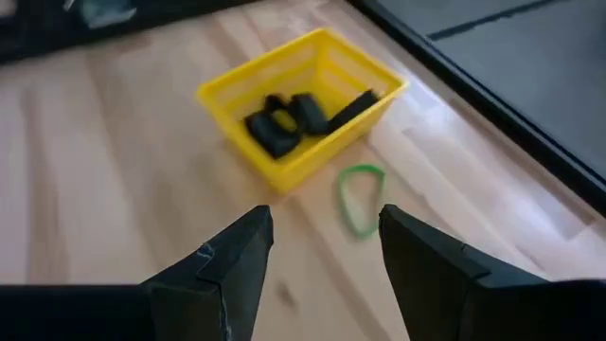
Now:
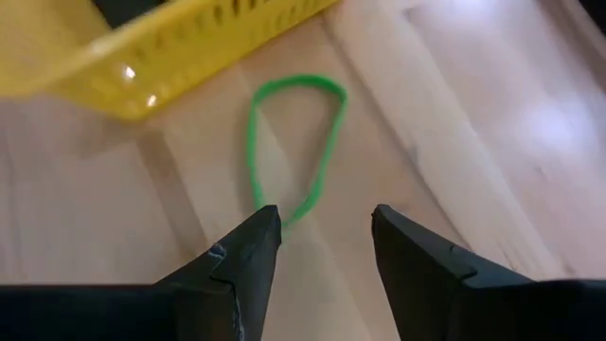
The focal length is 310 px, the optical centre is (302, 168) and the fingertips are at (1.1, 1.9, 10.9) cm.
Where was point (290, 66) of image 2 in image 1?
[353, 162]
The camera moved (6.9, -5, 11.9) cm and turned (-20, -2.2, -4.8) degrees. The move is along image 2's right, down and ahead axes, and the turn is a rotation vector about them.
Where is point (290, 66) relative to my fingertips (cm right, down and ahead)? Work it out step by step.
Same point in image 1: (353, 162)
Lens distortion: small
Corrected for the turn = (353, 162) rotated by (20, 2.2, 4.8) degrees = (375, 53)
Parallax in x = 375 - 290 = 85 px
Pixels from centre = 375 - 302 = 73 px
Depth = (focal length * move right - pixels from centre * move ahead) / parallax = (310 * 6.9 - 73 * 11.9) / 85 = (2139 - 868.7) / 85 = 1270.3 / 85 = 14.9 cm
Right of the camera = (x - centre x) * depth / focal length = (290 - 302) * 14.9 / 310 = -0.6 cm
Down from the camera = (y - centre y) * depth / focal length = (66 - 168) * 14.9 / 310 = -4.9 cm
Offset = (right, down, depth) - fingertips = (-0.6, -4.9, 14.9) - (1.1, 1.9, 10.9) = (-1.7, -6.8, 4.0) cm
If I closed now, would that point be between the fingertips? no
